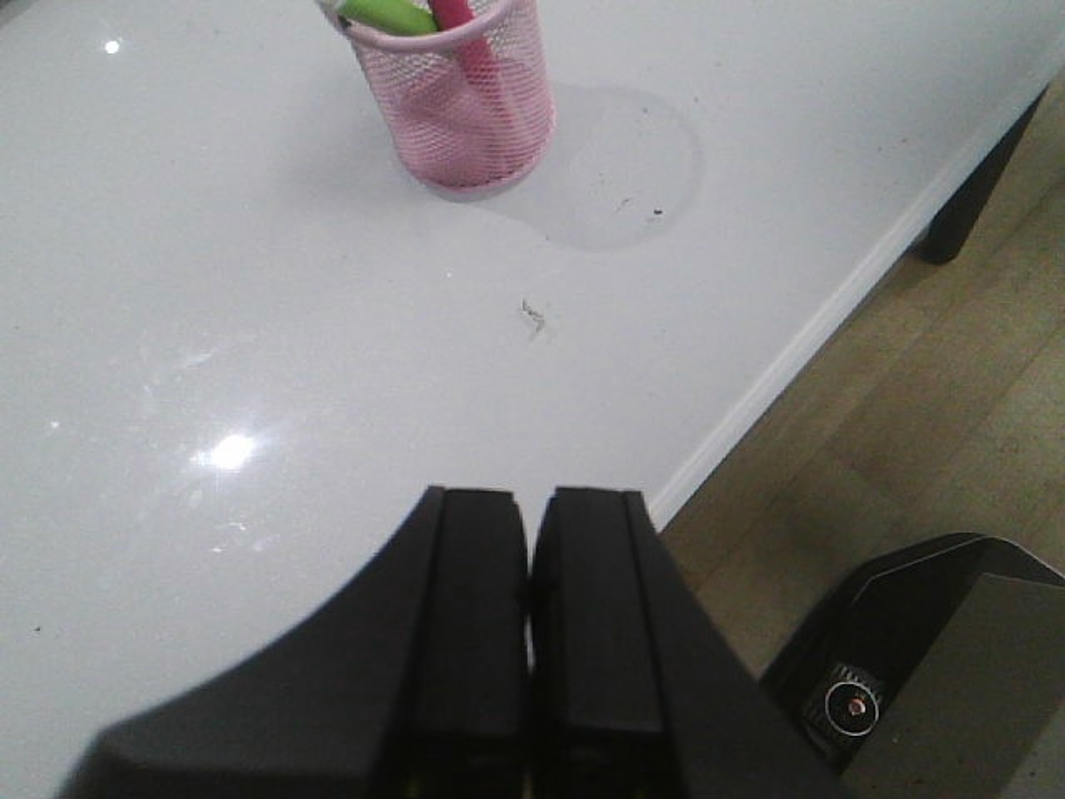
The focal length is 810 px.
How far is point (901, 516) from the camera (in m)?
0.96
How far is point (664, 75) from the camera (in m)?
0.40
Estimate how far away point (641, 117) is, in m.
0.39
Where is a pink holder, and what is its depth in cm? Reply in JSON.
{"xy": [463, 92], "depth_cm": 33.1}
